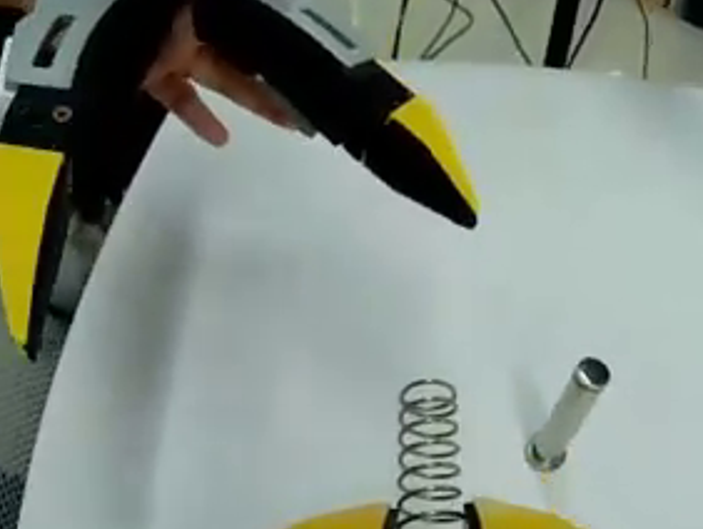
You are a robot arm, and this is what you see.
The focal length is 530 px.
### Looking at this photo, what's the depth of point (636, 345)?
a. 7.7cm
b. 39.7cm
c. 23.0cm
d. 13.3cm
c.

### 600cm — is point (651, 16) closer than that to the camera?
a. No
b. Yes
b.

### Straight-line distance, point (170, 150) to point (636, 345)?
a. 33.3cm
b. 49.0cm
a.

### Depth-wise, which is further back, point (170, 150) or point (305, 243)?
a. point (170, 150)
b. point (305, 243)
a.

### Find the depth of point (527, 103).
a. 90.9cm
b. 191.8cm
c. 43.1cm
d. 404.7cm
c.

### How much distance lies between point (163, 233) and point (651, 16), point to point?
a. 1069.8cm
b. 488.6cm
b.

### Tell me how far into the scene point (163, 233) sits, measured from the camera.
a. 43.8cm
b. 29.8cm
b.

### What's the length of the vector from point (661, 6) to point (527, 103)?
a. 1781.2cm
b. 931.2cm
c. 3407.1cm
d. 486.8cm
d.

